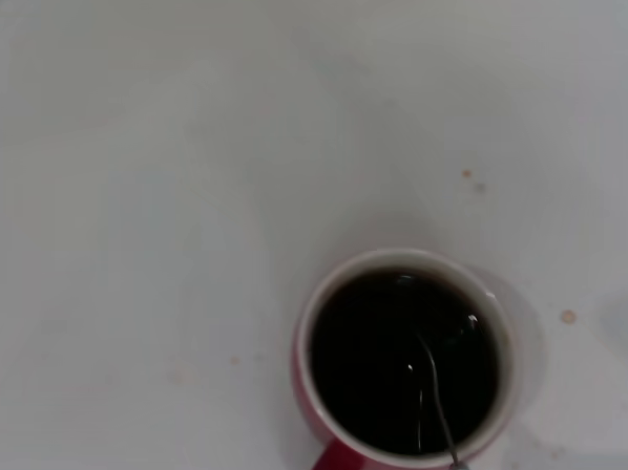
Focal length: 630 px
* **the cup at (403, 362) depth:** 281 mm.
* **the spot at pixel (99, 433) depth:** 304 mm.
* **the spot at pixel (517, 298) depth:** 312 mm.
* **the spot at pixel (30, 362) depth:** 316 mm.
